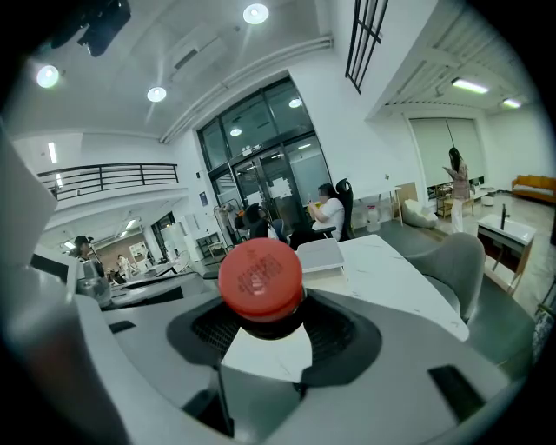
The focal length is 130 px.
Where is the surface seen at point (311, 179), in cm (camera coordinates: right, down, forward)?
(91.7, -115.5, 314.8)

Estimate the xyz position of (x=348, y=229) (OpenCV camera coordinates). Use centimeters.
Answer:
(81.8, 4.2, 134.6)

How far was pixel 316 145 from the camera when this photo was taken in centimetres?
289.1

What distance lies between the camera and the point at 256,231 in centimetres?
84.5

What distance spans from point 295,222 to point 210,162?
3410 mm

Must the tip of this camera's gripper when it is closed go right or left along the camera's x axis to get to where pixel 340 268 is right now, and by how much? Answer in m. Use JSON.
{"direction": "right", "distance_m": 0.245}

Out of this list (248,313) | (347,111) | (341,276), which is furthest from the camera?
(347,111)

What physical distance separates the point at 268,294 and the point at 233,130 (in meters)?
4.592

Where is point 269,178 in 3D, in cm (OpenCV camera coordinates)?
(-14.3, -125.1, 340.2)

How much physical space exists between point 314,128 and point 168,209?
5999 mm

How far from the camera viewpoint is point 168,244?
4798 mm

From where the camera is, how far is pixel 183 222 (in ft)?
12.840

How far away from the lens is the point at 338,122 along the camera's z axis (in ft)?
7.709

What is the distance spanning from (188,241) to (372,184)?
5485 millimetres

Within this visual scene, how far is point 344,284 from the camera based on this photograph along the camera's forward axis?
0.382m

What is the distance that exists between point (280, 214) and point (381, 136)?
3.166 m

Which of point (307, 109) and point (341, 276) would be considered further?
point (307, 109)

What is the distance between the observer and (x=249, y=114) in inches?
123.00

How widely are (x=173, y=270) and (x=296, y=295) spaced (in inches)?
87.07

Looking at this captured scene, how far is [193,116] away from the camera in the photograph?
9.754 ft

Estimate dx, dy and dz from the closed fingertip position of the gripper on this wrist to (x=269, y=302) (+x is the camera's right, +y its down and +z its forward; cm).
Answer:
(0.3, 1.0, -0.9)

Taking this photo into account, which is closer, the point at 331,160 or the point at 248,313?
the point at 248,313

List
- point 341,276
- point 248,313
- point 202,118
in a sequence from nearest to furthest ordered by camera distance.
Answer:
point 248,313 → point 341,276 → point 202,118

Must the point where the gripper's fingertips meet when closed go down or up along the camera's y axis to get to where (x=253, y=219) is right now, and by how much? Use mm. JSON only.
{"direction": "up", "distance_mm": 96}

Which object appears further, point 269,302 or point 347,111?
point 347,111

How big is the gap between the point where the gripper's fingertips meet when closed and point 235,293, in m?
0.027

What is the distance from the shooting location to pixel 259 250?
103 mm
